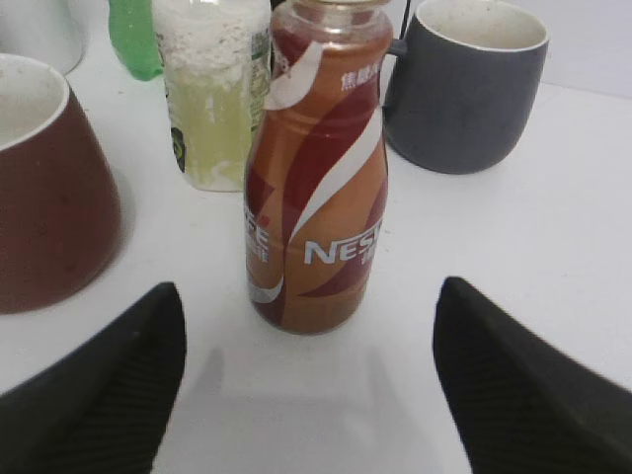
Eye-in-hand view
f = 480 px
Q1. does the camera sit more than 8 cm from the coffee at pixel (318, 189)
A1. Yes

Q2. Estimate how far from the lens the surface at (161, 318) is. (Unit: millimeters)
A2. Approximately 103 mm

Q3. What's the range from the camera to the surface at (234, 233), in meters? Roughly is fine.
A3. Approximately 0.26 m

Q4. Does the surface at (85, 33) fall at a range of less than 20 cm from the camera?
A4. No

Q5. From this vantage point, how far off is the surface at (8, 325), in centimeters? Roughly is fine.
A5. Approximately 21 cm

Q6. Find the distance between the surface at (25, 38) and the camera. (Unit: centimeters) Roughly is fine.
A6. Approximately 32 cm

